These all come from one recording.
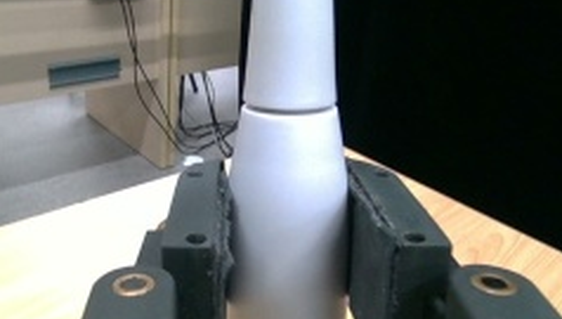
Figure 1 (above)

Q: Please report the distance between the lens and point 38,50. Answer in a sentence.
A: That's 128.2cm.
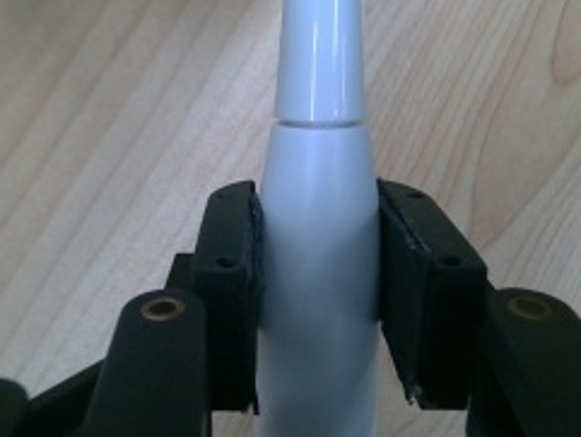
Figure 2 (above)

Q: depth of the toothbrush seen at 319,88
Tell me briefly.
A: About 8.2cm.
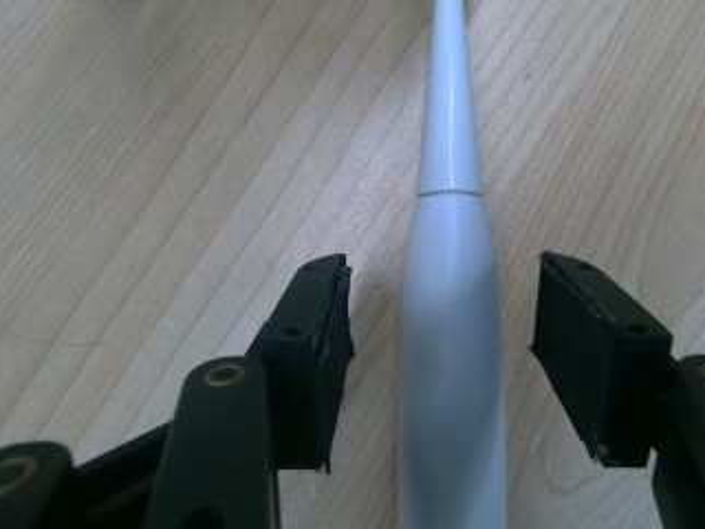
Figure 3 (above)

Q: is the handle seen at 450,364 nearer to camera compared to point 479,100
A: Yep
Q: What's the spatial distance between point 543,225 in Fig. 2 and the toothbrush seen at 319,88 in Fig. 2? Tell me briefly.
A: Around 10.2cm.
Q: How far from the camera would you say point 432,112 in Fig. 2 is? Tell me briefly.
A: Somewhere near 15.5cm.
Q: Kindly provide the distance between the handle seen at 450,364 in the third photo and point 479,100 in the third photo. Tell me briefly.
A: Straight line: 7.1cm.
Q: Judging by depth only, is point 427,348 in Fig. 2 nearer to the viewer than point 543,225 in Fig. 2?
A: Yep
